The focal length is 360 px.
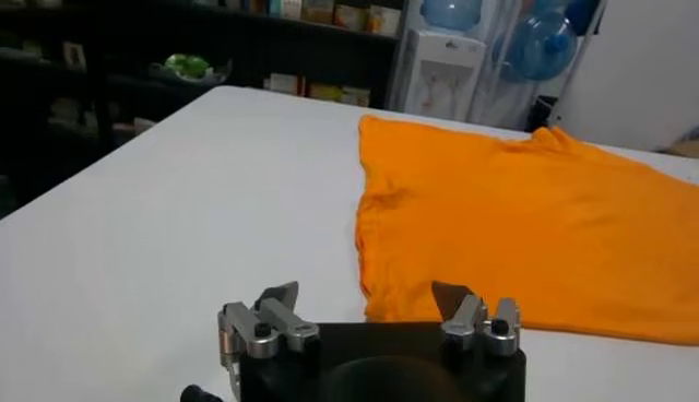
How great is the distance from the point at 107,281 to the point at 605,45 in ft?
7.753

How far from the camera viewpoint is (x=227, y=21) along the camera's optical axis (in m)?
1.807

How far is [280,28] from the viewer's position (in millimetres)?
1825

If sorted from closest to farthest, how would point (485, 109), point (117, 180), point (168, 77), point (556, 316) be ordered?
point (556, 316) → point (117, 180) → point (168, 77) → point (485, 109)

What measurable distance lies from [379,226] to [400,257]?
0.044 meters

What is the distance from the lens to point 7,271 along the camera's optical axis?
0.764 feet

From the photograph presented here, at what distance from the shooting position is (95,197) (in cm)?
31.7

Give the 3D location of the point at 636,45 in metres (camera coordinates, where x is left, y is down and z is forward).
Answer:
(-1.477, -0.828, 1.850)

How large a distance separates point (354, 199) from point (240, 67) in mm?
1800

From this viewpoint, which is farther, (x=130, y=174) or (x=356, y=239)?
(x=130, y=174)

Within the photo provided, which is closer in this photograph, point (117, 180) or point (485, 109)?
point (117, 180)

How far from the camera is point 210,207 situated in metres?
0.329

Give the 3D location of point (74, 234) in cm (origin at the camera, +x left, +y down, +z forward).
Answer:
(21.3, 2.3, 27.2)

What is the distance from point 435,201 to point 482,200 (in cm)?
6.3

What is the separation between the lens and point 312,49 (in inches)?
73.67

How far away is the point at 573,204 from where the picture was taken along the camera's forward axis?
44.1 cm

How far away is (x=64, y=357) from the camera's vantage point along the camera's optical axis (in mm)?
189

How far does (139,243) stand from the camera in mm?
275

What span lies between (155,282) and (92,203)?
12.4 centimetres

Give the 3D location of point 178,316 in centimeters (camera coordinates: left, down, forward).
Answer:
(10.9, 7.0, 22.2)

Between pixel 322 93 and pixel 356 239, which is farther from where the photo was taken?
pixel 322 93

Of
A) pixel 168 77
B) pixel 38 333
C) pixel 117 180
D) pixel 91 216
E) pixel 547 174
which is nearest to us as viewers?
pixel 38 333

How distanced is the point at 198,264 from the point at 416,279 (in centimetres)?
16.5
